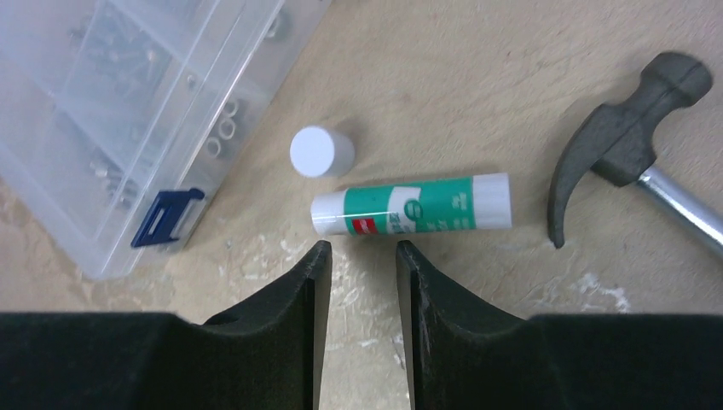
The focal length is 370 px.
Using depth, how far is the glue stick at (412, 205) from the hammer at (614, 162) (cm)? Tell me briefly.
Somewhere around 6.4 centimetres.
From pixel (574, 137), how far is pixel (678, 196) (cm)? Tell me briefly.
That's roughly 3.4 centimetres.
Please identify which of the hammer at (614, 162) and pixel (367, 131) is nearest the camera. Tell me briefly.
Looks like the hammer at (614, 162).
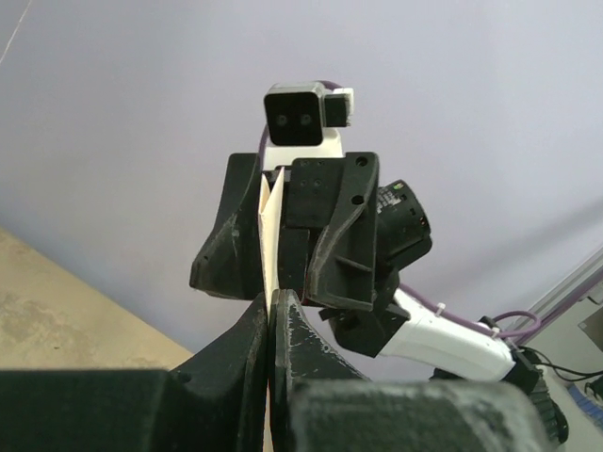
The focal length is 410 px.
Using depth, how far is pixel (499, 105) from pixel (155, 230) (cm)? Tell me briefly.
Somewhere around 64.0 centimetres.
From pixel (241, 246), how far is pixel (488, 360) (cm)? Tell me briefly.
That's roughly 33.3 centimetres.
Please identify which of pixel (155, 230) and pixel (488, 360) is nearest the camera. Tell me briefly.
Looks like pixel (488, 360).
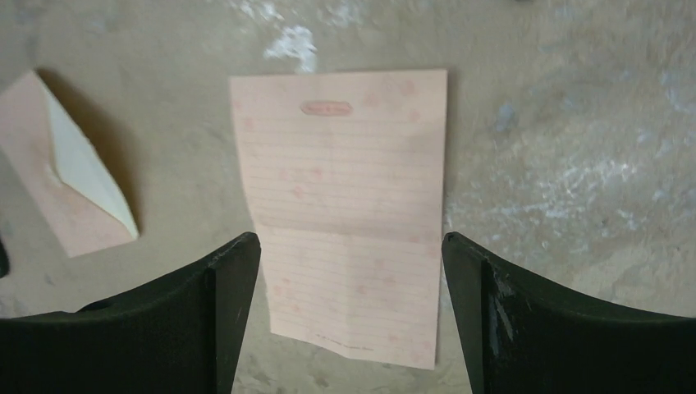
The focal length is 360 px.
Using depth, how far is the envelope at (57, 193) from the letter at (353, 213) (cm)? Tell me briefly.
Somewhere around 30.7 centimetres.
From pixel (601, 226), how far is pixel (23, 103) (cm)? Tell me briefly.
That's roughly 45.0 centimetres.
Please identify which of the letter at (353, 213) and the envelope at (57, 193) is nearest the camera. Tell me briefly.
Looks like the letter.
